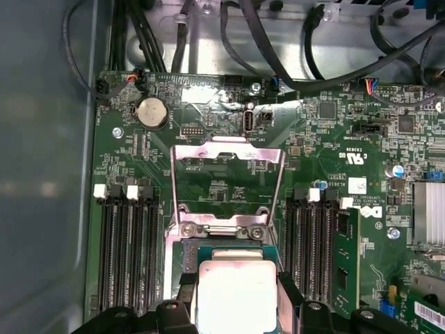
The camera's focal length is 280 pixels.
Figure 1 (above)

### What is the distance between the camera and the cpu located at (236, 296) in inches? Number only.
5.7

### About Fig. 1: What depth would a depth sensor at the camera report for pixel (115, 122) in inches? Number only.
7.5

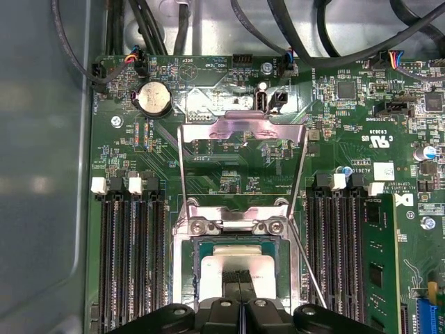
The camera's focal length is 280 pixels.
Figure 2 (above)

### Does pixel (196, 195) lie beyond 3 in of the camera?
yes

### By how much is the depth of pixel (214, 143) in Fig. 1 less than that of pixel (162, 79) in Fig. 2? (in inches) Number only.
1.2

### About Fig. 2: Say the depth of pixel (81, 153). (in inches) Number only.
6.5

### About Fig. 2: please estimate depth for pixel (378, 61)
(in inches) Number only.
6.8

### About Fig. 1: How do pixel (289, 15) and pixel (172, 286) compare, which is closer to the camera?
pixel (172, 286)

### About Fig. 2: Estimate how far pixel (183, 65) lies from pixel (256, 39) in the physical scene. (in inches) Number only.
2.3

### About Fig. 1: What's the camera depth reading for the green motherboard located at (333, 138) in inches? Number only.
7.7

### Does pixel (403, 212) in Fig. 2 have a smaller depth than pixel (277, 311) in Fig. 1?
no

